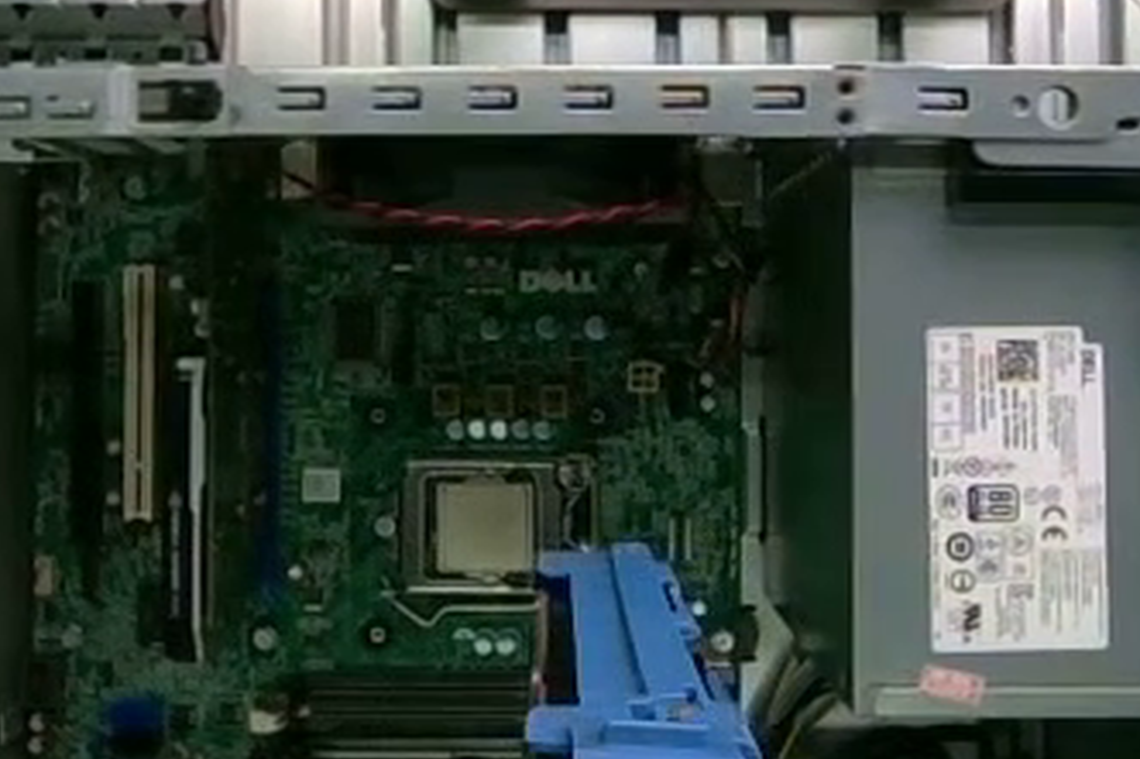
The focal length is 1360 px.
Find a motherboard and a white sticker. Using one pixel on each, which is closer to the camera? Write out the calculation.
Motherboard: pixel (324, 420), depth: about 46.3 cm
White sticker: pixel (1018, 389), depth: about 32.4 cm
Depths: 32.4 < 46.3
Closer to the camera: white sticker
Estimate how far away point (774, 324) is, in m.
0.460
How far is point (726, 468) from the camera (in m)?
0.463
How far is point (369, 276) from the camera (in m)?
0.465
